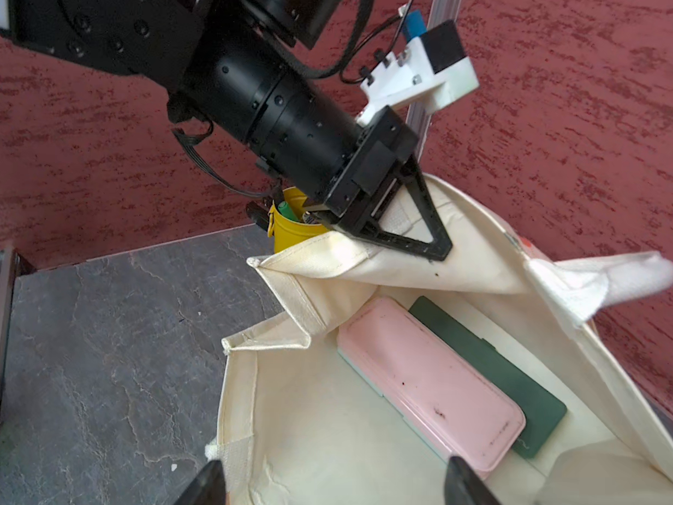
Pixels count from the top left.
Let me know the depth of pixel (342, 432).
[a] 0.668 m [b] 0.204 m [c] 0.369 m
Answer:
c
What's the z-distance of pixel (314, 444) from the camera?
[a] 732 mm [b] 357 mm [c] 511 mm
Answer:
b
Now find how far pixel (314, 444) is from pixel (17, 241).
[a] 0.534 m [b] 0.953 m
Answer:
a
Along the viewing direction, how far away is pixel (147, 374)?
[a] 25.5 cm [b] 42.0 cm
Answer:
b
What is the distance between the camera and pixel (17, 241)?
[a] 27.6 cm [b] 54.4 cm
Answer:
b
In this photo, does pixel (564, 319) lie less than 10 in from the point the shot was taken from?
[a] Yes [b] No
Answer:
a
